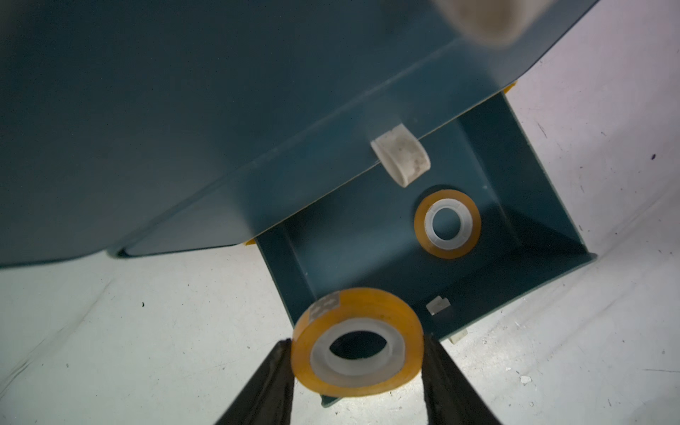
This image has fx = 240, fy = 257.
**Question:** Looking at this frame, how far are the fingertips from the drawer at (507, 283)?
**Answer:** 13.1 cm in a straight line.

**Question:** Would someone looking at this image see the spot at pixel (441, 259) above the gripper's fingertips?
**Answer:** Yes.

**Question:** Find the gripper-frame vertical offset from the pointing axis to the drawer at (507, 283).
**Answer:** The gripper should go 2.8 cm down.

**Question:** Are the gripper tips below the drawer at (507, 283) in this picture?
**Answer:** Yes.

